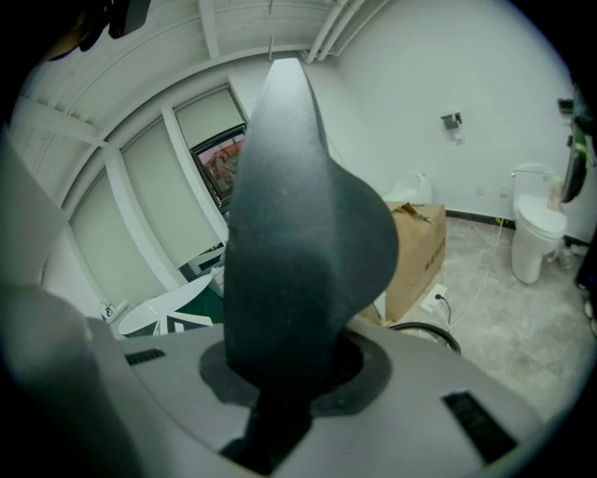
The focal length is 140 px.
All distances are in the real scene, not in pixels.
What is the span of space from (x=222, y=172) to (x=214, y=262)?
1.375m

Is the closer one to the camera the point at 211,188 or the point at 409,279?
the point at 409,279

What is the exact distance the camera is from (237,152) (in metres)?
1.415

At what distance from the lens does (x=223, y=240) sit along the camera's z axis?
4.513 feet

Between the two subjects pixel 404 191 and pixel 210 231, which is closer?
pixel 404 191

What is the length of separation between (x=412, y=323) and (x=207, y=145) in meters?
2.372

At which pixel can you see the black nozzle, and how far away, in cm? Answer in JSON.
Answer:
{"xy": [298, 224], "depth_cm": 5.5}

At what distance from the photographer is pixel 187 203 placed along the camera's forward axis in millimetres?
1331

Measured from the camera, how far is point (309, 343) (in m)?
0.054

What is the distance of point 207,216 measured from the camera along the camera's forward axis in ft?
4.153

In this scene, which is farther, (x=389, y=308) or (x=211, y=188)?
(x=211, y=188)

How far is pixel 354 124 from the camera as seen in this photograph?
1.416 meters

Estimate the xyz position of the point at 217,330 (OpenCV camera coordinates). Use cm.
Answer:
(-4.8, 5.2, 6.7)

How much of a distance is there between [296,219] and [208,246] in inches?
71.47

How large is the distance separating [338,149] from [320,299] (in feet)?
6.020

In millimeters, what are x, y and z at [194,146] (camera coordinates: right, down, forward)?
(-1212, -1085, 1201)

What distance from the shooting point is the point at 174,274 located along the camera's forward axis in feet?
4.464

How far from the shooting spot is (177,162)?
1.175 meters
